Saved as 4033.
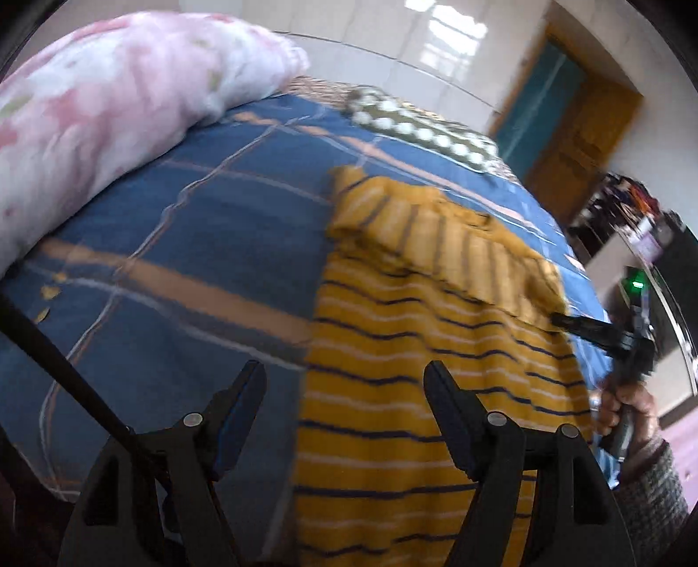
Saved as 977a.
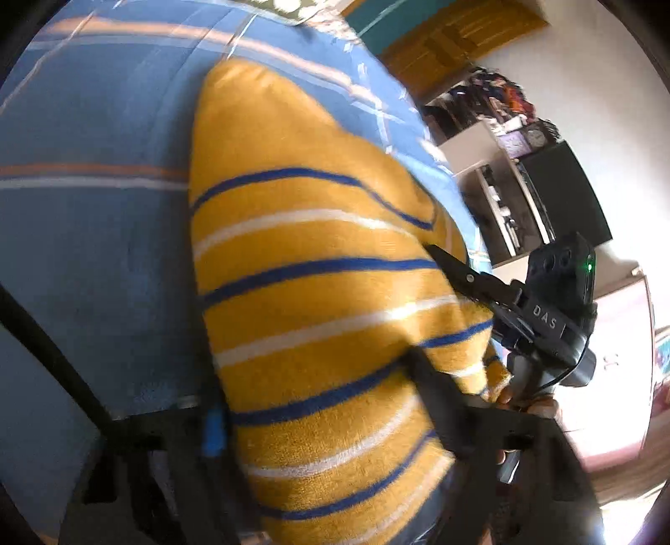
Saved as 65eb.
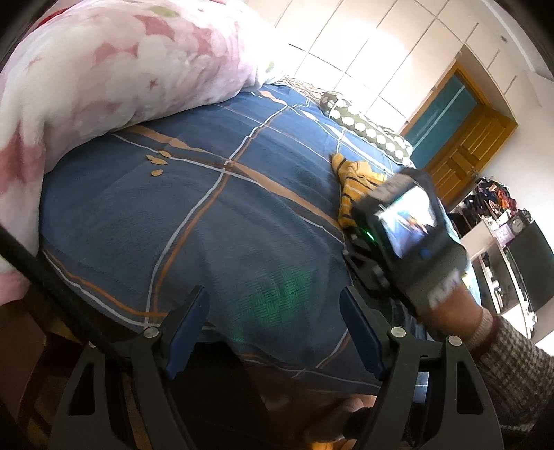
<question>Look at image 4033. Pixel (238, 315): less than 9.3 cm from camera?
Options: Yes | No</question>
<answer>No</answer>
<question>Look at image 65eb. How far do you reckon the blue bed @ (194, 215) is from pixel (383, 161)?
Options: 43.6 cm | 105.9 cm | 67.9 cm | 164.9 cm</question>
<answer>67.9 cm</answer>
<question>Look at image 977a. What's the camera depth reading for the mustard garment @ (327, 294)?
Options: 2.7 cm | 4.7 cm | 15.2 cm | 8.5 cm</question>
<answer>8.5 cm</answer>
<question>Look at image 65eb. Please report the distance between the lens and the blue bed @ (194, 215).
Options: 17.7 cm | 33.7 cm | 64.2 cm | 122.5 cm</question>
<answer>17.7 cm</answer>
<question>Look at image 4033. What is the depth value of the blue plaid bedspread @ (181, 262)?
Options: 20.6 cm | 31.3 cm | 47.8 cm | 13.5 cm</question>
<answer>20.6 cm</answer>
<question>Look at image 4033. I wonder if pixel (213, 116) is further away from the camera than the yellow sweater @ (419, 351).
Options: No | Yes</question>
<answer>Yes</answer>
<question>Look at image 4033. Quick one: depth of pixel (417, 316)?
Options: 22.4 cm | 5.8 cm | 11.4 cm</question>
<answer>22.4 cm</answer>
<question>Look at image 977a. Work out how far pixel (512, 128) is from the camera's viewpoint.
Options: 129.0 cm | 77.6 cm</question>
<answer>129.0 cm</answer>
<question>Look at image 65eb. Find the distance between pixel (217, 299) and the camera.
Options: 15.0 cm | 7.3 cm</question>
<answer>15.0 cm</answer>
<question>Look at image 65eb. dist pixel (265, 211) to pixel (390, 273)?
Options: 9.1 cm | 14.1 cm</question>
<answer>14.1 cm</answer>
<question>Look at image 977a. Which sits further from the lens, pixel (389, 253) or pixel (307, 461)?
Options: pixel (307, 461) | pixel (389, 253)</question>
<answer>pixel (389, 253)</answer>
